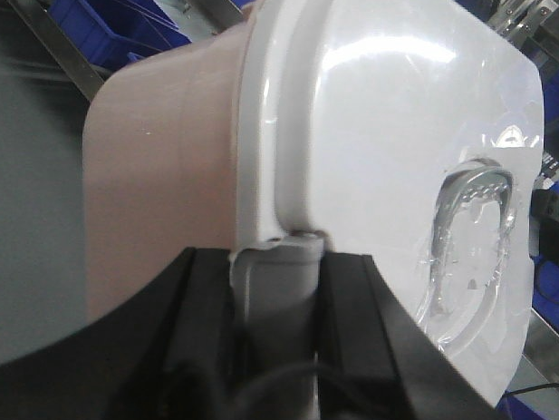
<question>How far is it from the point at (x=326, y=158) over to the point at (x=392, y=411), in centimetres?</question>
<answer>6.5 centimetres</answer>
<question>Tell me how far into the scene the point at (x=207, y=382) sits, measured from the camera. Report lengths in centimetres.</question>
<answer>7.6 centimetres</answer>
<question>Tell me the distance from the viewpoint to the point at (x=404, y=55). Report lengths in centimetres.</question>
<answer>13.7 centimetres</answer>
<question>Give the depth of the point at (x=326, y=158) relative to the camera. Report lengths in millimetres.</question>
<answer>118 millimetres</answer>
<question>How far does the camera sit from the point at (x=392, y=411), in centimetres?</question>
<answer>7.0 centimetres</answer>
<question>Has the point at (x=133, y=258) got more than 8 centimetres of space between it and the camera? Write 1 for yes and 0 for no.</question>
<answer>1</answer>
